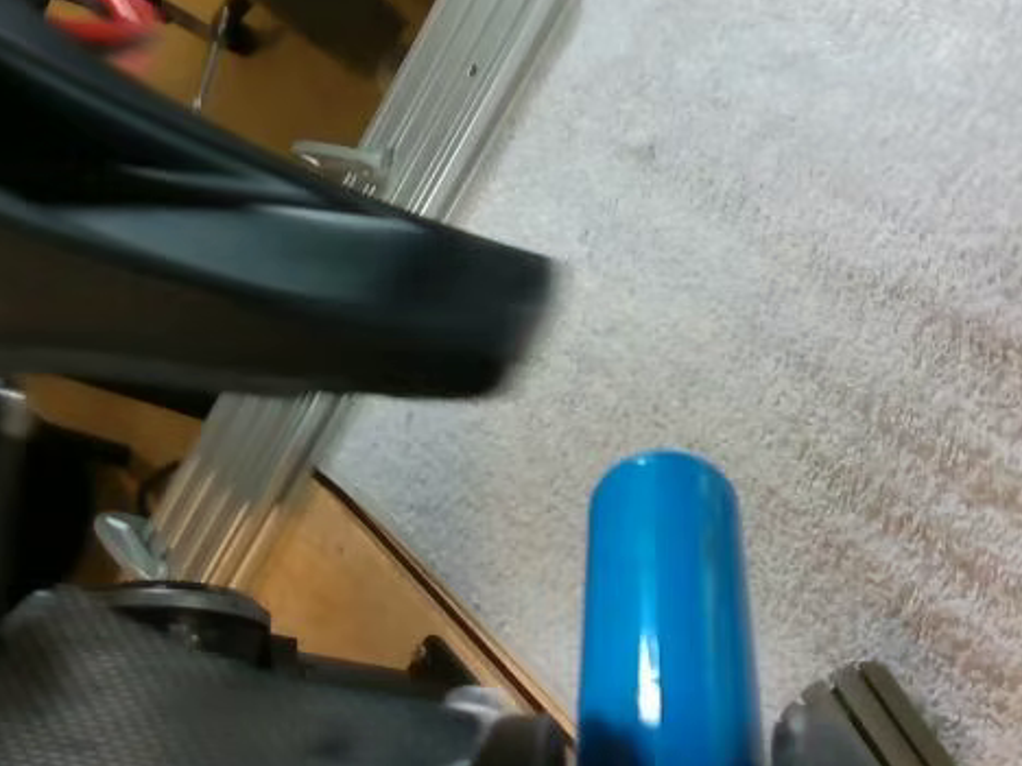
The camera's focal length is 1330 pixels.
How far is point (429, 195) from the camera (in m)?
0.630
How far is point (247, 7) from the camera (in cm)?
235.1
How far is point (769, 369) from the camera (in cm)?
47.8
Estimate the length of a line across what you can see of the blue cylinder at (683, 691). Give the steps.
Actual span ≈ 1.5 cm
Opposite edges: (581, 691), (756, 691)
Apparent span = 756 − 581 = 175 px
